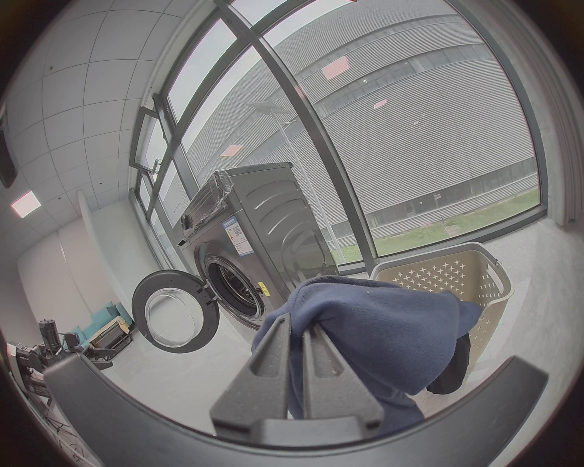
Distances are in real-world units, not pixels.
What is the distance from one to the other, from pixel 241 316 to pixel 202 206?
0.56 m

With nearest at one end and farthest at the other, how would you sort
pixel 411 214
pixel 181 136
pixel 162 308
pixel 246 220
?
pixel 246 220, pixel 162 308, pixel 411 214, pixel 181 136

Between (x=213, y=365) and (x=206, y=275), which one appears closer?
(x=206, y=275)

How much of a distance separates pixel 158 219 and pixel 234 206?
3552 millimetres

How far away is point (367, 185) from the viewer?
91.1 cm

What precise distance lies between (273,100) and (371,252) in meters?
1.24

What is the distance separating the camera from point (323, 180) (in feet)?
3.32

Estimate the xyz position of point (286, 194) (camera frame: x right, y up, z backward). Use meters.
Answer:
(-0.022, 0.147, -0.586)

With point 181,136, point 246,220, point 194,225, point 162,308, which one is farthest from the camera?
point 181,136

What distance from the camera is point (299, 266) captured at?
0.52m

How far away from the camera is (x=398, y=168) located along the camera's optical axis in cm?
78.8

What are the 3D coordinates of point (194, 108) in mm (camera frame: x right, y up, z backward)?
(-1023, 1303, -1204)

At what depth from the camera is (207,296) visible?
68.9 centimetres

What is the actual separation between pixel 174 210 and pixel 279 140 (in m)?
2.25

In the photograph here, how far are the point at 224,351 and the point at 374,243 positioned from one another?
4.272ft

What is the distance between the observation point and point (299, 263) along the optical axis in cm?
53.0

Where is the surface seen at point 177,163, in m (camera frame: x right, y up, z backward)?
(-1.343, 0.816, -1.494)

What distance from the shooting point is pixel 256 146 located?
1.14 m

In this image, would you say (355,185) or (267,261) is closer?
(267,261)

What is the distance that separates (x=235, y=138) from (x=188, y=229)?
103.5 cm

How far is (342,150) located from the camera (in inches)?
35.21

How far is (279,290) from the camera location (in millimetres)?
433

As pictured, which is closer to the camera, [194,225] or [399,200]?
[194,225]
